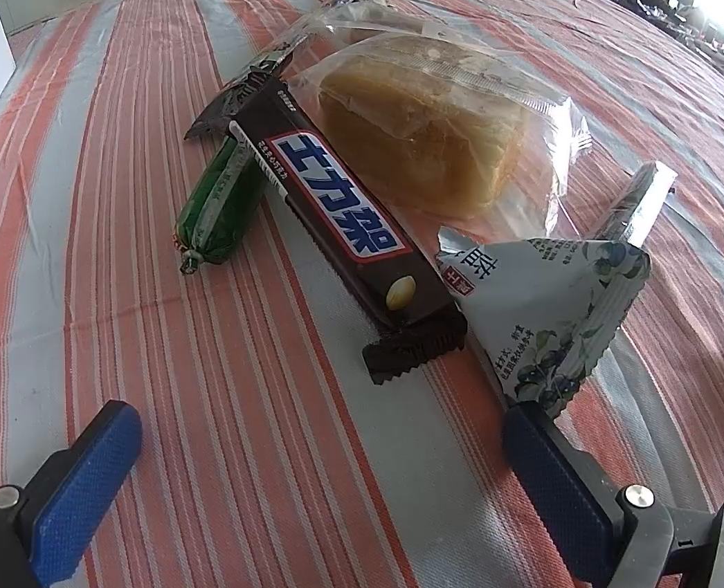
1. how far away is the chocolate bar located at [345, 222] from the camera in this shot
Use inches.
4.6 in
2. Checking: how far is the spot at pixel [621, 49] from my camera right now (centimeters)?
35.1 cm
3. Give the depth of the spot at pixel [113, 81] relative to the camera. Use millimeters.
223 mm
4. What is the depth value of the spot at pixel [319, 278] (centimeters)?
14.2 cm
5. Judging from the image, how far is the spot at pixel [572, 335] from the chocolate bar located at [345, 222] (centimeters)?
6.8 cm
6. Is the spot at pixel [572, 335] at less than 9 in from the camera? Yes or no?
yes
